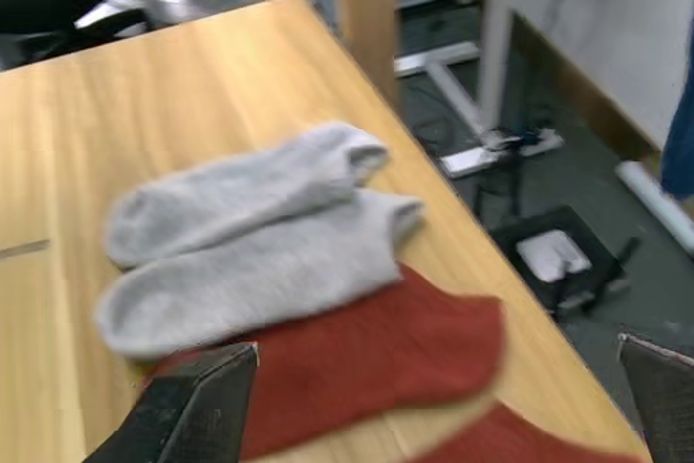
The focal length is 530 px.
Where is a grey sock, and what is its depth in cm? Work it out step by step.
Location: (210, 203)
Edge pixels: (105, 239), (382, 146)
Apparent span = √((382 - 105)² + (239 - 146)²) = 292 px
Actual span ≈ 18.5 cm
Depth = focal length · actual span / apparent span = 530 · 18.5 / 292 = 33.6 cm
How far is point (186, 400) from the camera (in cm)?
7.3
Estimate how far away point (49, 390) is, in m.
0.274
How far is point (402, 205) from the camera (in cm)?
31.8
